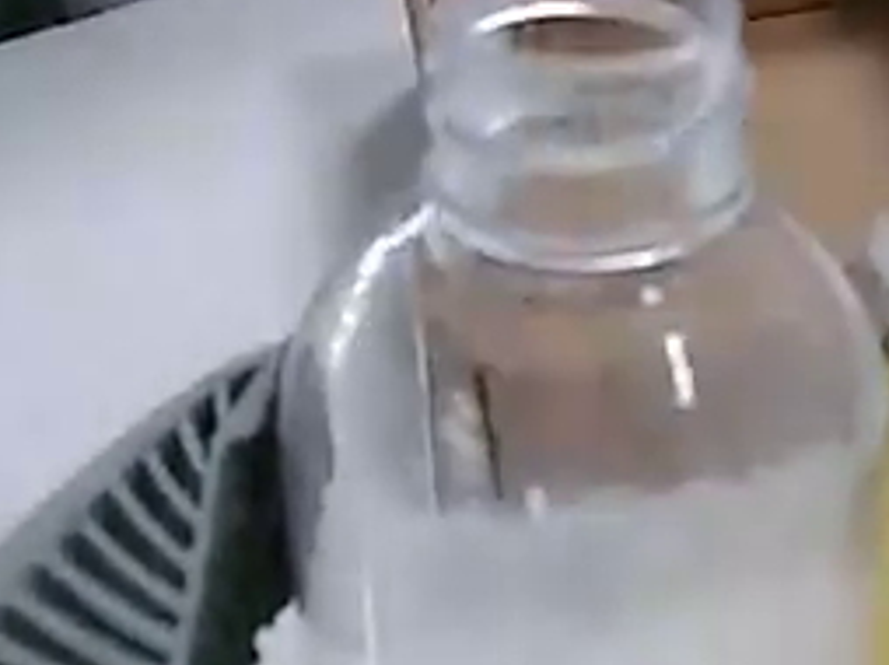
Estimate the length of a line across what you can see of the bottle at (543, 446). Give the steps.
Physical size ≈ 4.4 cm
Edges: (285, 446), (880, 446)
Apparent size = 880 - 285 = 595 px
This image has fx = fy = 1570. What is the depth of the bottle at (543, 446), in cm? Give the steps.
Distance from the camera = focal length * physical size / apparent size = 1570 * 4.4 / 595 = 11.6 cm
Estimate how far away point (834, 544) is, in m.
0.11
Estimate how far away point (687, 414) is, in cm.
11.0
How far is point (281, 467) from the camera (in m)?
0.12
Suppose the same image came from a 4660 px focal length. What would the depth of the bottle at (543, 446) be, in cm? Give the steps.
Distance from the camera = focal length * physical size / apparent size = 4660 * 4.4 / 595 = 34.5 cm
